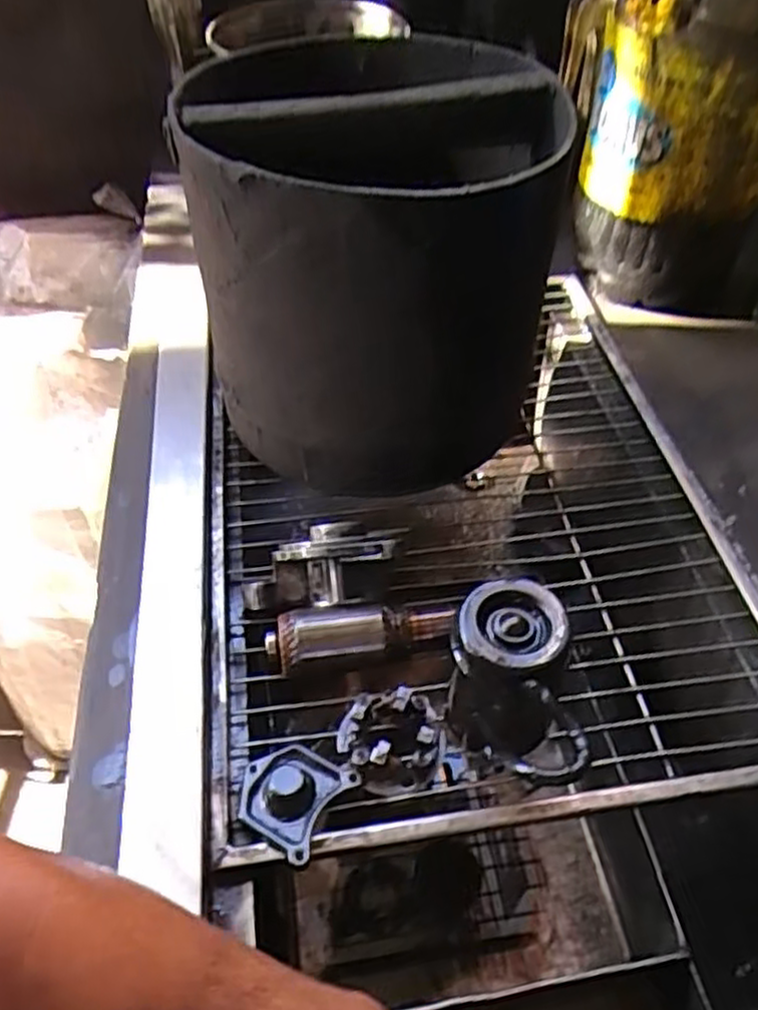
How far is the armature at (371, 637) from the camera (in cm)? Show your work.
Opposite edges: (265, 648), (455, 615)
Real size ≈ 14.2 cm
Apparent size = √((455 - 265)² + (648 - 615)²) = 193 px
Focal length ≈ 750 px
Depth = focal length · real size / apparent size = 750 · 14.2 / 193 = 55.2 cm
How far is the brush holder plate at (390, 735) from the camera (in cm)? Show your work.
Opposite edges: (335, 741), (446, 741)
Real size ≈ 7.5 cm
Apparent size = 446 - 335 = 111 px
Depth = focal length · real size / apparent size = 750 · 7.5 / 111 = 50.7 cm
